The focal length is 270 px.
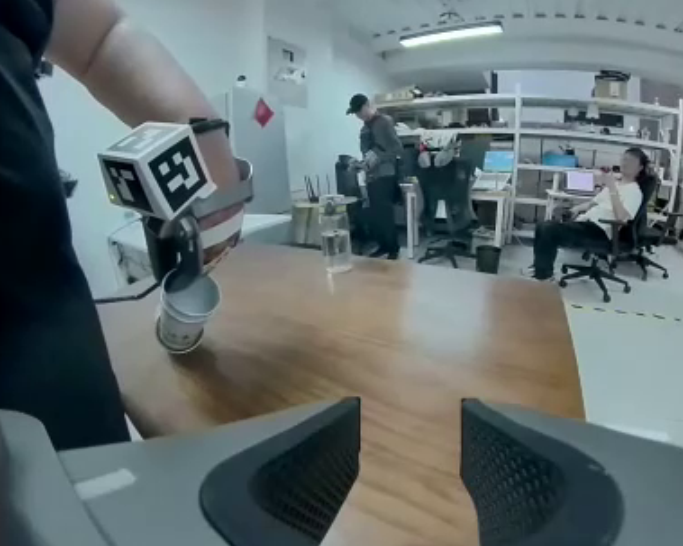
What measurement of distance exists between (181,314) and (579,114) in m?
3.926

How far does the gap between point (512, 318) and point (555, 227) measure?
1.963 m

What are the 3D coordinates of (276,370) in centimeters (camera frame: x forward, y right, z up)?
(35.2, -8.7, -12.5)

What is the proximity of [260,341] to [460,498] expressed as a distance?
33.5cm

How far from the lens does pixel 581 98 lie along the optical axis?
6.227ft

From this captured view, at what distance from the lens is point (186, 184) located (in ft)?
0.774

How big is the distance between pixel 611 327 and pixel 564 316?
162.8cm

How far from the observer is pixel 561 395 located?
0.736ft

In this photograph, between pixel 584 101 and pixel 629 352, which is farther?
pixel 584 101

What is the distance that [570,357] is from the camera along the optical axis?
27.0cm

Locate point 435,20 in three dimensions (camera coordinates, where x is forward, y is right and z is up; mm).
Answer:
(2536, 976, 3200)

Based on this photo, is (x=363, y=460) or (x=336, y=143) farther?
(x=336, y=143)

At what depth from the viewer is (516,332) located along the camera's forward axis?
1.129 feet

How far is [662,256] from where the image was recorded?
1.901 m

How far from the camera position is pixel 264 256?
81.3 cm

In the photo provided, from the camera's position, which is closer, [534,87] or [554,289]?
[554,289]

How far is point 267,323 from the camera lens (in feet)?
1.523

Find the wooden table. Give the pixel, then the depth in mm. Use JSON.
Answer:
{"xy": [406, 337], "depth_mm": 381}
